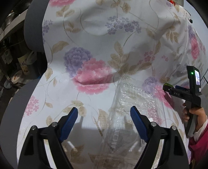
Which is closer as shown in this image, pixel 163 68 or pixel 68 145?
pixel 68 145

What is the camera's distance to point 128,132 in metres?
0.13

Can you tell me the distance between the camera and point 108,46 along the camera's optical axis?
16.0cm

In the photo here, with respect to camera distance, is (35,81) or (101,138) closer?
(101,138)

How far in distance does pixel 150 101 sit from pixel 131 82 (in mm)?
79

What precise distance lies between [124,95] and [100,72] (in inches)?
3.31

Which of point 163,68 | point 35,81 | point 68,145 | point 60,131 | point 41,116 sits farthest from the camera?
point 163,68

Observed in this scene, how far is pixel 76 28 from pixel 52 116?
0.645ft

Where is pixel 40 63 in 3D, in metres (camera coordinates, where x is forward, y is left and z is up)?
(0.202, 0.215, 0.084)

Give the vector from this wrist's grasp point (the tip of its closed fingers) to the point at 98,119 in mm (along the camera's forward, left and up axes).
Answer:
(20, 9, -29)

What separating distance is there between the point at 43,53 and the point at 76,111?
0.21m

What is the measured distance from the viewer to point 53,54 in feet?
0.58

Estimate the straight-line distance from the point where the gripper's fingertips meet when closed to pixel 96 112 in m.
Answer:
0.04

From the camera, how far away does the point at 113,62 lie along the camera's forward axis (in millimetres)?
185

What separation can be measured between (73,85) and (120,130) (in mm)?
158

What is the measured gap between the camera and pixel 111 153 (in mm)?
104

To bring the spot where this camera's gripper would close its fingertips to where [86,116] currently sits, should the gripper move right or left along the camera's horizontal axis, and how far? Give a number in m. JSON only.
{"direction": "left", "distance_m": 0.034}

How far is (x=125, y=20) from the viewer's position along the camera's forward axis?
119 mm

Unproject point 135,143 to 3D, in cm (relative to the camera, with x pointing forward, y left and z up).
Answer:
(11.6, -6.1, -10.5)

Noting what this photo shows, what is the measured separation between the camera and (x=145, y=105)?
0.597ft

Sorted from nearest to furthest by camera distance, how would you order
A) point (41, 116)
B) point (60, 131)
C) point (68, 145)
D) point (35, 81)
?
point (60, 131) < point (68, 145) < point (41, 116) < point (35, 81)

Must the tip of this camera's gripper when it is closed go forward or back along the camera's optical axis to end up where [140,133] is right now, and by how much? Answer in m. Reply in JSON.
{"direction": "back", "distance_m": 0.056}

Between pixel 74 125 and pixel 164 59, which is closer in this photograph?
pixel 74 125

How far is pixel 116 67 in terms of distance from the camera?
0.19 m

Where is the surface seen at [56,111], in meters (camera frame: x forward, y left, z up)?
(0.145, 0.102, -0.052)

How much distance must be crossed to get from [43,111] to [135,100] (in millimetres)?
223

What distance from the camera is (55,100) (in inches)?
6.39
